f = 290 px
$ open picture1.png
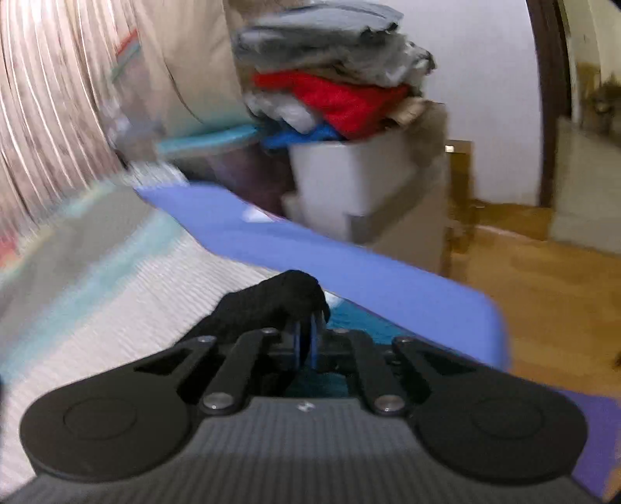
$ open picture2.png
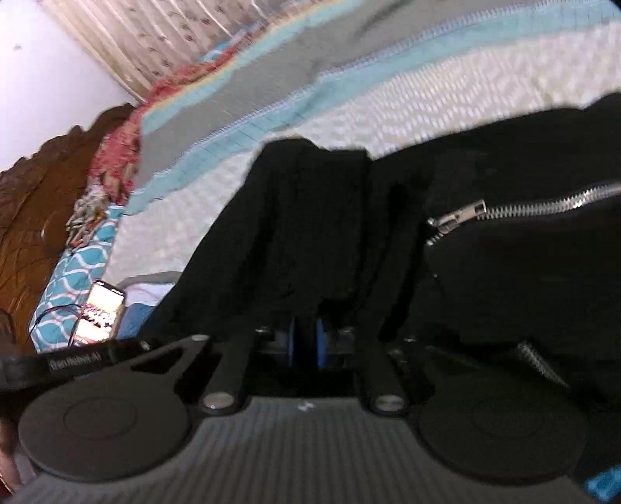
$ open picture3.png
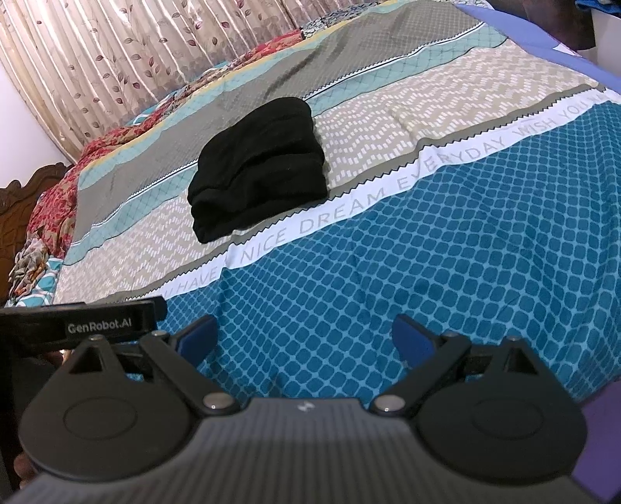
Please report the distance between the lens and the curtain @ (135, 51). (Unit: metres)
0.927
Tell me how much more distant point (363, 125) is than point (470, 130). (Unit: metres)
0.122
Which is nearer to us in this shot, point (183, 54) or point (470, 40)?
point (470, 40)
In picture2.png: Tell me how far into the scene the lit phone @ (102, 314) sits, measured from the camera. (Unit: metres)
0.433
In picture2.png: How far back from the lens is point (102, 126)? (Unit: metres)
1.073
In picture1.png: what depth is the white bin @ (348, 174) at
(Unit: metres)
0.358
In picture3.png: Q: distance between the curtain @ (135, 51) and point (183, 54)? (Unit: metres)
0.248
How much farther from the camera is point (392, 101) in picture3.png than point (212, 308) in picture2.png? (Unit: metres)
0.205
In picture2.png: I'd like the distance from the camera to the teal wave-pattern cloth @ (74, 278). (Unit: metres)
0.652
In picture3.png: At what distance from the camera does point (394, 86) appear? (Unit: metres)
0.433
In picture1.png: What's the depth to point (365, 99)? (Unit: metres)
0.308
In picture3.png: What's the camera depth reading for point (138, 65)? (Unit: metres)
0.981
